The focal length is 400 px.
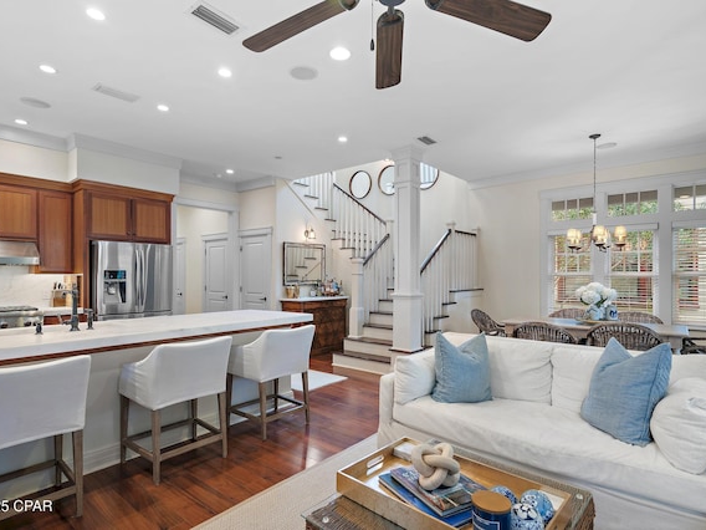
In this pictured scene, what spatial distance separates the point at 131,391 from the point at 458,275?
4.85m

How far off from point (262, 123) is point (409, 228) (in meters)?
2.14

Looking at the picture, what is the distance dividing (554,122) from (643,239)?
2.49 meters

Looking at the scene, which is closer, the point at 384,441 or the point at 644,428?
the point at 644,428

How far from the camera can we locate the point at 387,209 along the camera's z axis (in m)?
7.98

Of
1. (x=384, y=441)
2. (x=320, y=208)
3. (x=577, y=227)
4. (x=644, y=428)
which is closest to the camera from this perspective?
(x=644, y=428)

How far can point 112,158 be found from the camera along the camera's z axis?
5.09 m

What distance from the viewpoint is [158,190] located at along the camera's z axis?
5552 millimetres

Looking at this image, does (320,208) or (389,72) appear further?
(320,208)

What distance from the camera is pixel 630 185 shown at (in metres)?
5.50

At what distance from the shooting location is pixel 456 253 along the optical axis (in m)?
6.31

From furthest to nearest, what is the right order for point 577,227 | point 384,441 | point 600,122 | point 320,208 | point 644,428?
point 320,208
point 577,227
point 600,122
point 384,441
point 644,428

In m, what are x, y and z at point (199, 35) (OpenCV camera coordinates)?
(-1.04, -1.55, 2.75)

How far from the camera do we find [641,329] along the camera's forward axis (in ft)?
11.2

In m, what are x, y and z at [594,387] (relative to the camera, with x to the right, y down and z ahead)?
(1.41, 0.71, 2.32)

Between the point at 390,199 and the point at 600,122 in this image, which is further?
the point at 390,199

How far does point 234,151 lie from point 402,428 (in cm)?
415

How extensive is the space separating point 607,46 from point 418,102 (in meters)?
1.52

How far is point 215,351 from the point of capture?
282cm

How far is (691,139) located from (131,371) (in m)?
6.33

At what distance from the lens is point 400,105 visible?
3.81 metres

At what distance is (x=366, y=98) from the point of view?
3686 mm

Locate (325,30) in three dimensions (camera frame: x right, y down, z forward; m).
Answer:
(-0.18, -1.55, 2.67)
